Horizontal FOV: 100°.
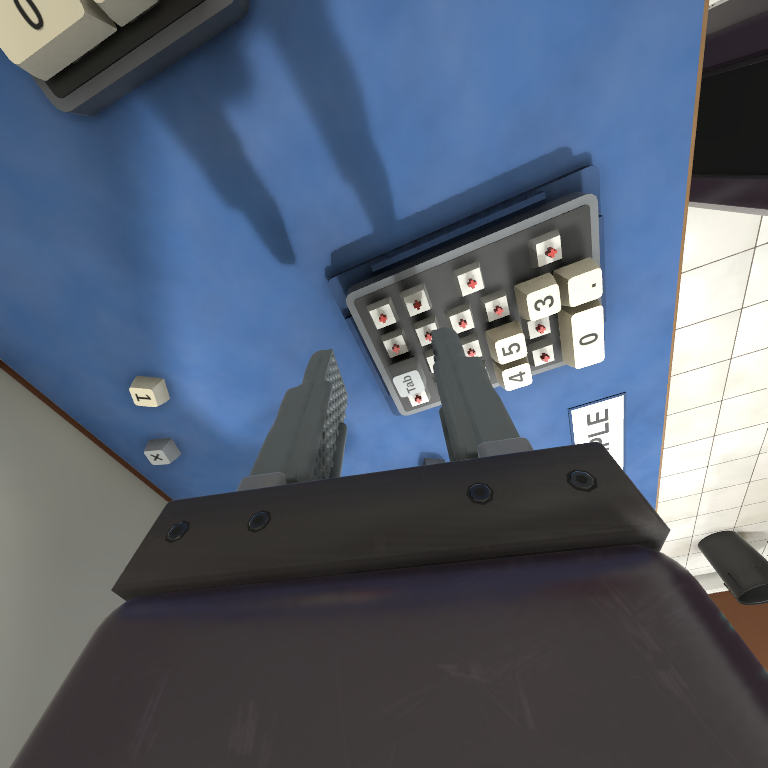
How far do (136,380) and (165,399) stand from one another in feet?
0.068

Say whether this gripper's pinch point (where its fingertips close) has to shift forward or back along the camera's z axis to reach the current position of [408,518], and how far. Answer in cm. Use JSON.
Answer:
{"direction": "back", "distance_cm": 9.5}

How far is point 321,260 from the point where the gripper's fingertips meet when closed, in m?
0.074

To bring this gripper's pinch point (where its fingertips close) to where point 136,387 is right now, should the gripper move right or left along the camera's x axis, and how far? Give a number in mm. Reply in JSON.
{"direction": "left", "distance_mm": 163}

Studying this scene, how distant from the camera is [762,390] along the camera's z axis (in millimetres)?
1221

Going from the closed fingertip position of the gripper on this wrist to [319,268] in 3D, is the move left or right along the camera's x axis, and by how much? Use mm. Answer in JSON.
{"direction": "left", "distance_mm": 38}

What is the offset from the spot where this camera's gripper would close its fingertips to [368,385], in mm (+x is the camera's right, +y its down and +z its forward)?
(-12, 10, 72)

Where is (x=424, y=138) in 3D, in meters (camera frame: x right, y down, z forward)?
(0.019, -0.114, 0.150)

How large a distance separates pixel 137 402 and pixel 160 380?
21 mm

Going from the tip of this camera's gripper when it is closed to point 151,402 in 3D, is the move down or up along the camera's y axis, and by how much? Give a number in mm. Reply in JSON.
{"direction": "down", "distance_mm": 22}

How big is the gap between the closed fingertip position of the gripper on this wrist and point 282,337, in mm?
86

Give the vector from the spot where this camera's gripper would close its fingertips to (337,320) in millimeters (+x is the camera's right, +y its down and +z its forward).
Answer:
(-30, -30, 46)

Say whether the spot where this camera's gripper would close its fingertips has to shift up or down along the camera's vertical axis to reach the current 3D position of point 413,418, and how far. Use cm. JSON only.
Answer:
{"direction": "down", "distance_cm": 3.5}

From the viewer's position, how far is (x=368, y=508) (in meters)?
0.061

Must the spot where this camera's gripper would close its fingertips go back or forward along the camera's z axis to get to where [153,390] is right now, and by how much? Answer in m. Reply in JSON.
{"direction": "forward", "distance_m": 0.060}

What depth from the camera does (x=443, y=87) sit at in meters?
0.140

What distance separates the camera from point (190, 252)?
6.93 inches

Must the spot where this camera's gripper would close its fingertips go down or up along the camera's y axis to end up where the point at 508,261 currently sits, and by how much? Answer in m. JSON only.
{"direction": "up", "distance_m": 0.052}

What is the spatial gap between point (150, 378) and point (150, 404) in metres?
0.018

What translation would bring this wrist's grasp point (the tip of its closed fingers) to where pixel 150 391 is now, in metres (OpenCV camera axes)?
(-0.155, 0.014, 0.059)
